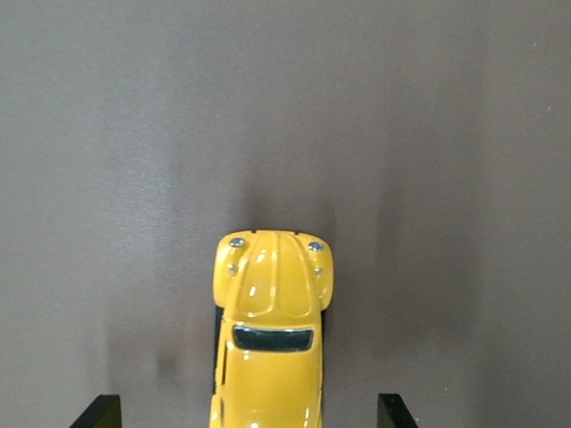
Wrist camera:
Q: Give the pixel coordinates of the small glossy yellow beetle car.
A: [269, 362]
